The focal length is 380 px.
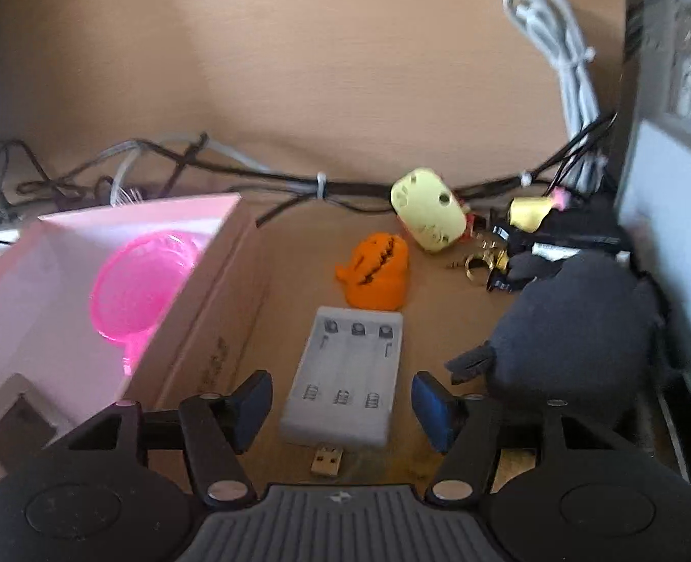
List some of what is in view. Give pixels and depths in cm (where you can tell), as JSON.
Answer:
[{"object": "pale yellow toy", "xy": [429, 209], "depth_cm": 25.6}, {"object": "white battery charger", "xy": [345, 373], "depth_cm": 17.4}, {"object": "white cable", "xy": [565, 56]}, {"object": "box", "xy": [212, 301], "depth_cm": 16.8}, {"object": "computer case", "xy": [682, 199]}, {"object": "orange toy", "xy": [378, 273], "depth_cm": 22.2}]

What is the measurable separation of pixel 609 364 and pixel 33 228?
37.6cm

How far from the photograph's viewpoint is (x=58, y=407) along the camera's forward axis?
0.17m

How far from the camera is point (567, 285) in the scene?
13.3 centimetres

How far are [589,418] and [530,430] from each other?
0.053 feet

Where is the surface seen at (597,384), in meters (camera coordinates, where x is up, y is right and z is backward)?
(-0.038, 0.095, -0.117)

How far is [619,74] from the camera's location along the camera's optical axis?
0.20 m

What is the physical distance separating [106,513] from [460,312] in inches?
8.24

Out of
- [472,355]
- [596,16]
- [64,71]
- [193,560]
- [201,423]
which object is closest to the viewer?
[193,560]

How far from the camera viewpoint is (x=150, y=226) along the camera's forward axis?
0.22 meters

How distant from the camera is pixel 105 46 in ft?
0.84

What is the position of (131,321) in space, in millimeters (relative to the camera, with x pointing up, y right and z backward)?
(-24, -128, -203)

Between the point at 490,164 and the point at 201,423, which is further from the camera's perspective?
the point at 490,164

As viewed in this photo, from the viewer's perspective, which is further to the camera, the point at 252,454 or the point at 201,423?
the point at 252,454

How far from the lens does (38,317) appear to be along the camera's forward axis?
229 millimetres

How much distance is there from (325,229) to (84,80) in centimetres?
29.3

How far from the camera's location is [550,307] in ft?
0.43

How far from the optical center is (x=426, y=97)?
262 millimetres
